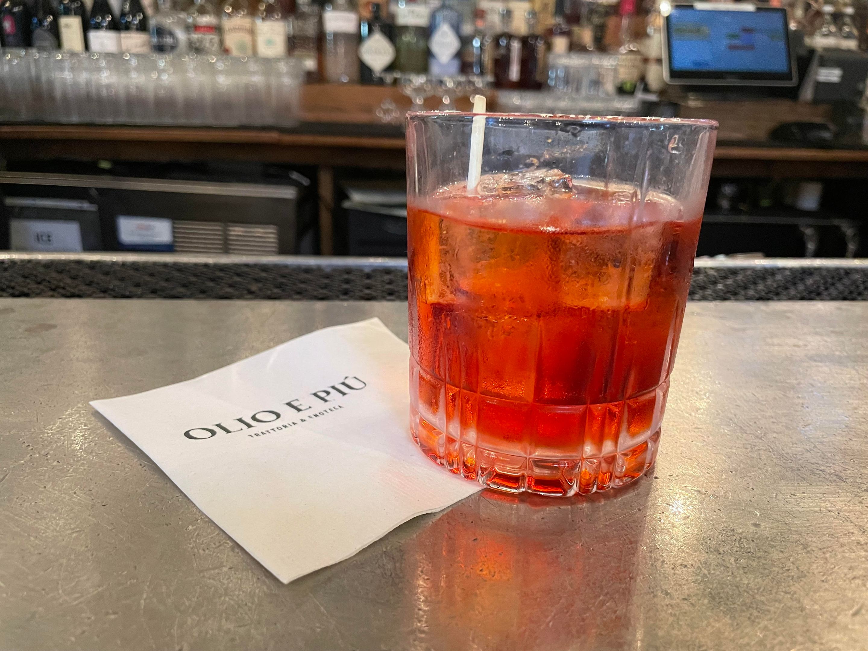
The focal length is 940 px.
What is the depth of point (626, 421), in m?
0.277
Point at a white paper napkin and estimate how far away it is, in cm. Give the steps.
Location: (296, 446)
Edges: (93, 404), (478, 485)
Apparent size = sqrt((478 - 93)^2 + (485 - 404)^2) = 393 px
Real size: about 12.0 cm
Distance from the camera = focal length * real size / apparent size = 940 * 12.0 / 393 = 28.7 cm
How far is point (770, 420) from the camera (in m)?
0.316
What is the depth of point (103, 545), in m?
0.245
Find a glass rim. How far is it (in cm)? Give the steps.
Location: (567, 119)
Edges: (406, 114), (719, 124)
Apparent size = sqrt((719 - 406)^2 + (124 - 114)^2) = 313 px
Real size: about 8.4 cm
Distance from the camera = focal length * real size / apparent size = 940 * 8.4 / 313 = 25.2 cm
